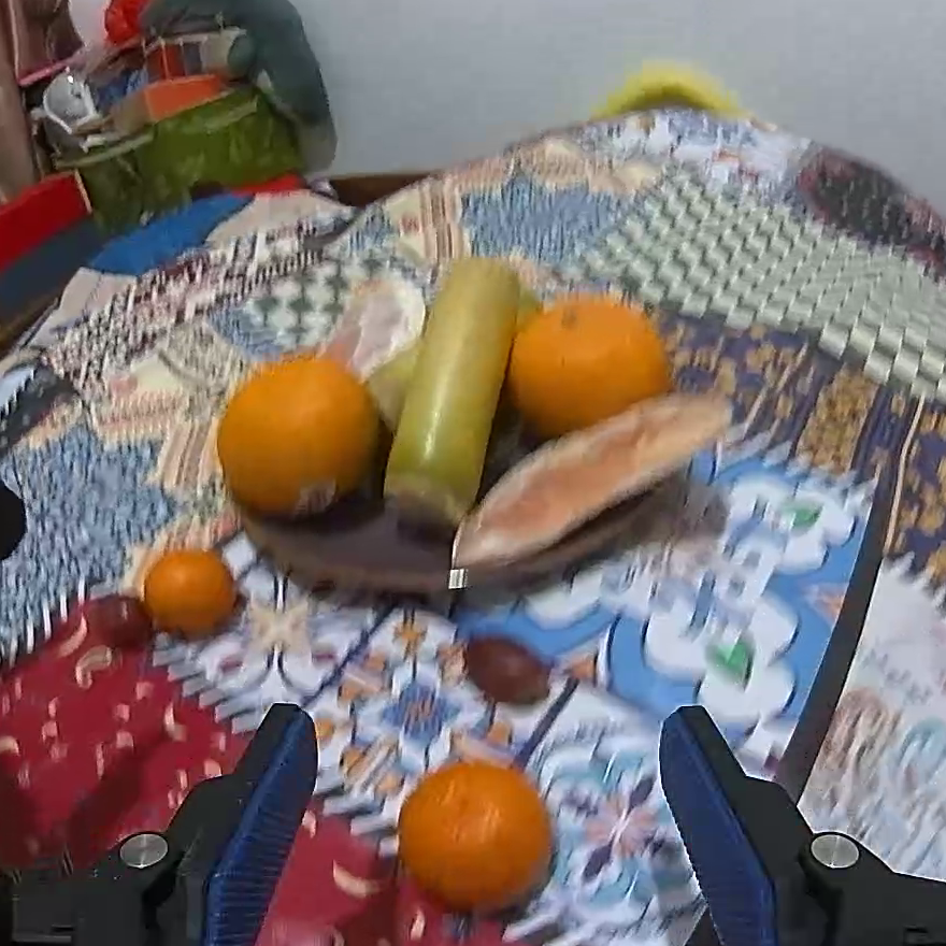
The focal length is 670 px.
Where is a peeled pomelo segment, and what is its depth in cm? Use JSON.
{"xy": [607, 463], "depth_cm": 21.6}
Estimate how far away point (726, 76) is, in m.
1.024
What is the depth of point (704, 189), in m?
0.454
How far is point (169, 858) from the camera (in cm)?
7.1
